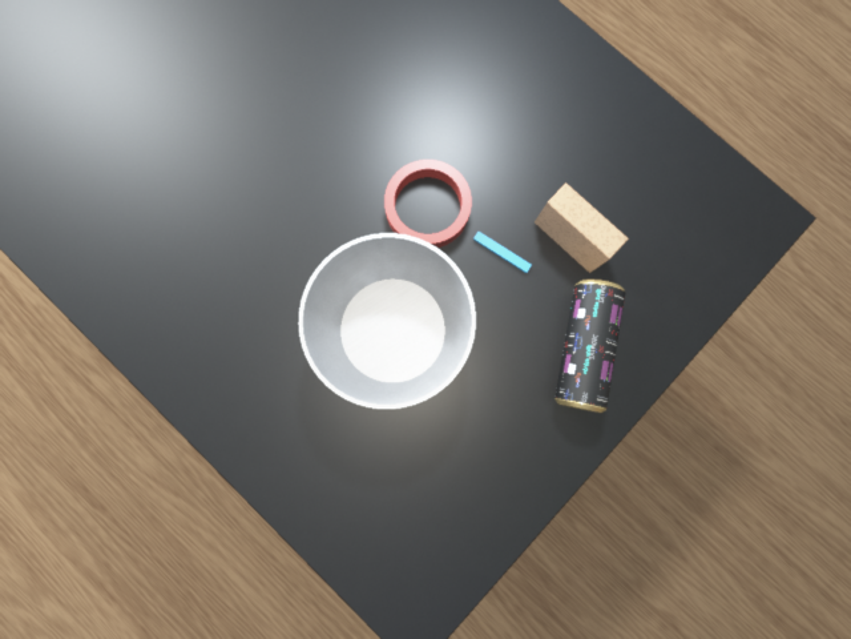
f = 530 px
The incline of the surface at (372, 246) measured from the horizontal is 86°.
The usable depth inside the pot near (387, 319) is 92 millimeters.
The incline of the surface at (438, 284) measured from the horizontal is 68°.
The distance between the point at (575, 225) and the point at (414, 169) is 188 millimeters.
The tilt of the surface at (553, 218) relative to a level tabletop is 89°.
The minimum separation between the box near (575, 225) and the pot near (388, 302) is 122 millimeters.
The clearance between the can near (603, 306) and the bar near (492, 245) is 53 millimeters.
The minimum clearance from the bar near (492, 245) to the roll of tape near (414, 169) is 16 millimeters.
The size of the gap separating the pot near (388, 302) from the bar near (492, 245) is 68 millimeters.
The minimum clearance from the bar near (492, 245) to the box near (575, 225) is 41 millimeters.
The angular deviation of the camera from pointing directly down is 7°.
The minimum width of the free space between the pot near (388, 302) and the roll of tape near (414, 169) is 24 millimeters.
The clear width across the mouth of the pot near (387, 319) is 160 millimeters.
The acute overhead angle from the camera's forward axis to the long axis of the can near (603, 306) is 10°.
